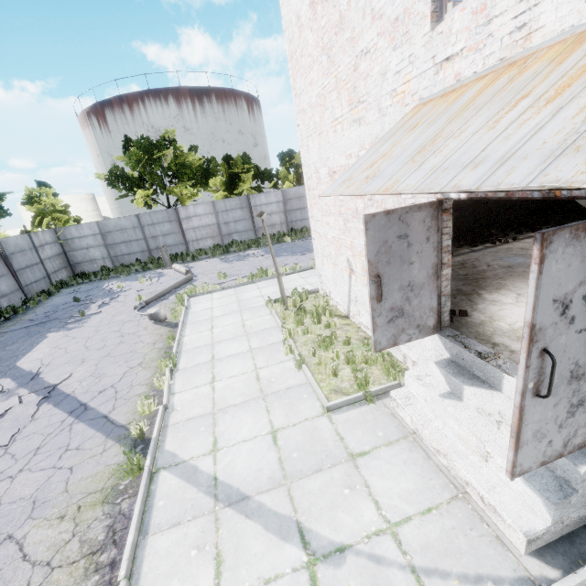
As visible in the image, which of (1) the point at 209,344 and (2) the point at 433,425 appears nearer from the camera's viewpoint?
(2) the point at 433,425

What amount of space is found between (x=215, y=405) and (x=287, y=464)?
2.16m

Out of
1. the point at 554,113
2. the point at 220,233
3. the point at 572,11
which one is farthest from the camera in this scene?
the point at 220,233

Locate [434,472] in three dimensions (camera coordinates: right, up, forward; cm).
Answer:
(191, -243, 395)

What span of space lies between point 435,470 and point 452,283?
13.9 feet

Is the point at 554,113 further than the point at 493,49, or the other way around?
the point at 493,49

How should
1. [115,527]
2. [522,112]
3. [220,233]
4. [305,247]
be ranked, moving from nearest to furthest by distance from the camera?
[522,112], [115,527], [305,247], [220,233]

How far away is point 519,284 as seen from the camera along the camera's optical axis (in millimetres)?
6180

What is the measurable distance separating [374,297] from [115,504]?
4855mm

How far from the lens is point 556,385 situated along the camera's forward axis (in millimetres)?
2322

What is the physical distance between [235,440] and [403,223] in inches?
174

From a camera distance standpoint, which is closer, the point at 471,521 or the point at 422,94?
the point at 471,521

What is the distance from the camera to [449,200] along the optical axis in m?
4.30

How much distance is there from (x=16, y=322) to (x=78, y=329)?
492 centimetres

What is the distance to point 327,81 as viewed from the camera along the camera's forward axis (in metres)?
6.51

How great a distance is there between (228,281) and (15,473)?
33.4ft

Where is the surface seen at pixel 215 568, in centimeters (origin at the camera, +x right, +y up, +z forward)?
(-88, -313, 333)

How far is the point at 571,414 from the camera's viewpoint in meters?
2.51

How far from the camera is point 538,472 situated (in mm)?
3168

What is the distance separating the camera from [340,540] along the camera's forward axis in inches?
133

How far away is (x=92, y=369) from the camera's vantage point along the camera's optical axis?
26.9ft

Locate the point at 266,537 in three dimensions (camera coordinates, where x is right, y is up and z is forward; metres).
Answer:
(-0.32, -2.95, 3.55)

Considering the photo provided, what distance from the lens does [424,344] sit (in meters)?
5.35
